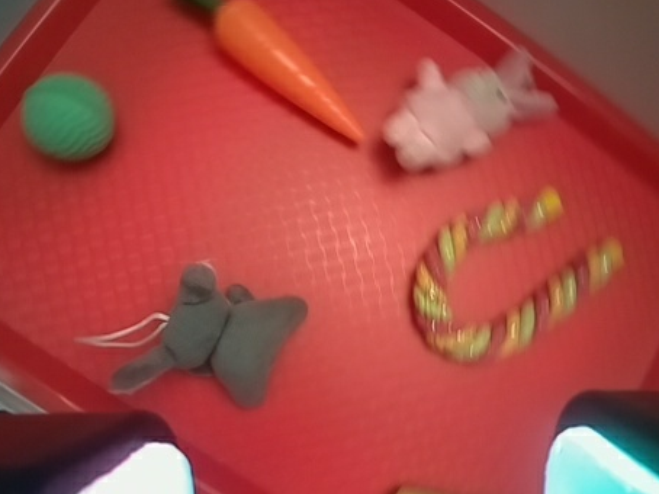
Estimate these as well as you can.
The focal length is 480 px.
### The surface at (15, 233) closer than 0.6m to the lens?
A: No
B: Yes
B: Yes

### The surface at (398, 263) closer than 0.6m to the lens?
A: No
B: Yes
B: Yes

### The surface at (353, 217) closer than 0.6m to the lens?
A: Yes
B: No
A: Yes

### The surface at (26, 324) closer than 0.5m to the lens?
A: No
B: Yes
B: Yes

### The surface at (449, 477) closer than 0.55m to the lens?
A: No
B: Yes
B: Yes

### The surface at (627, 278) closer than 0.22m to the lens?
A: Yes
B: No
B: No

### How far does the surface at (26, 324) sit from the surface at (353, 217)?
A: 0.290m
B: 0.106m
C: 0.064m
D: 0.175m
D: 0.175m

